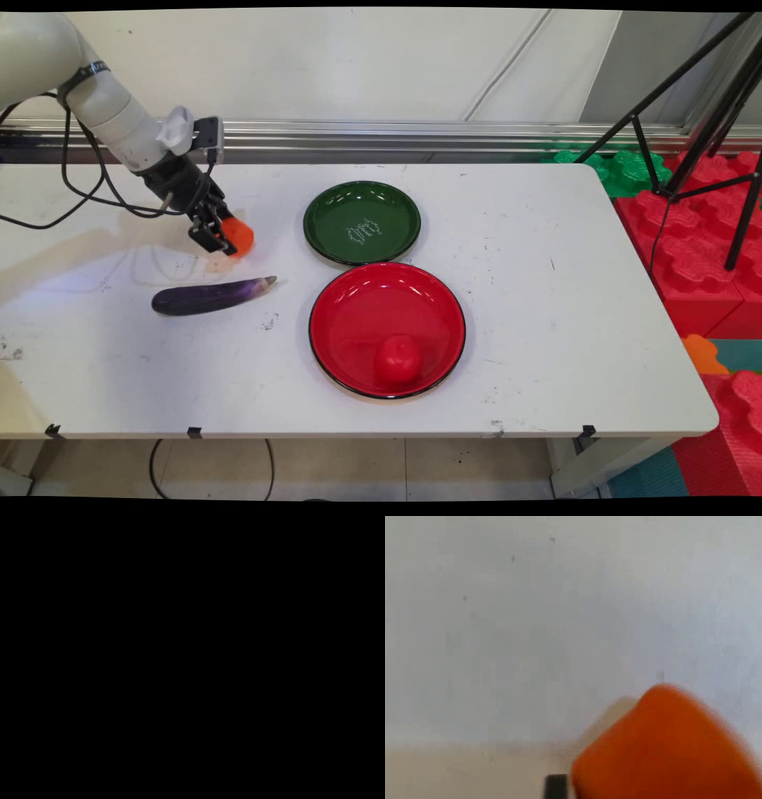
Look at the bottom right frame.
### So how far away from us is the point at (457, 605) in this picture? Tell me briefly.
It's about 0.246 meters away.

### What's the distance to the point at (476, 557) from the camera position? Tell me briefly.
About 0.248 meters.

### From this vantage point, how far off is the point at (607, 630)? Tell me briefly.
I'd say 0.243 meters.

### what depth is the point at (717, 666) at
Tell me briefly.
Around 0.239 meters.

